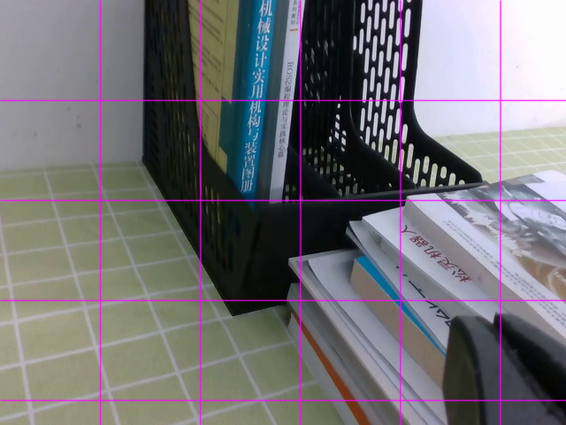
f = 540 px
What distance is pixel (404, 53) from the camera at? 582 millimetres.
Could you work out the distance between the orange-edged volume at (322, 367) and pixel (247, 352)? 60 millimetres.
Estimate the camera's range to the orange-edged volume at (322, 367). 409 millimetres.
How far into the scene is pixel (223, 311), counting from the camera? 456 millimetres.
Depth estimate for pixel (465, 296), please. 361 millimetres.
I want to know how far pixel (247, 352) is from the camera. 423 millimetres.
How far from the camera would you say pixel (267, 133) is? 408 millimetres.
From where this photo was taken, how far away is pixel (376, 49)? 616 millimetres.
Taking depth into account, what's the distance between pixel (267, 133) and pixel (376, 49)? 271 millimetres.
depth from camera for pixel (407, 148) 605 millimetres.
